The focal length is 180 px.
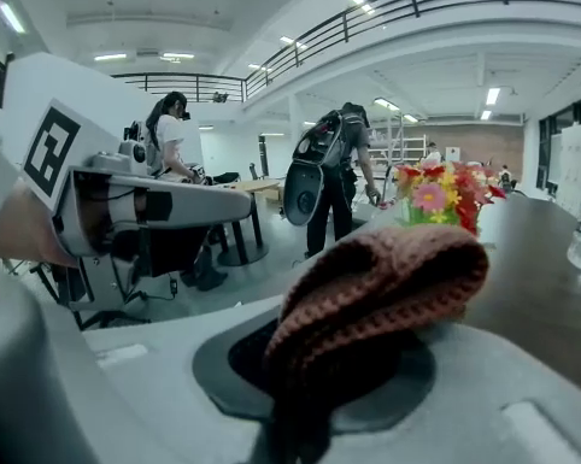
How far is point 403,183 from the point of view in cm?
21.3

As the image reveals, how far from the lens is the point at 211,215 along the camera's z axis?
0.13m

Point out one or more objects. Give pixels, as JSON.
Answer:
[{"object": "cloth", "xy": [377, 282]}, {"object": "flowers", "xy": [452, 192]}]

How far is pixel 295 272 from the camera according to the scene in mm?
360

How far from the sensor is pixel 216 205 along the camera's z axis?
0.431 feet
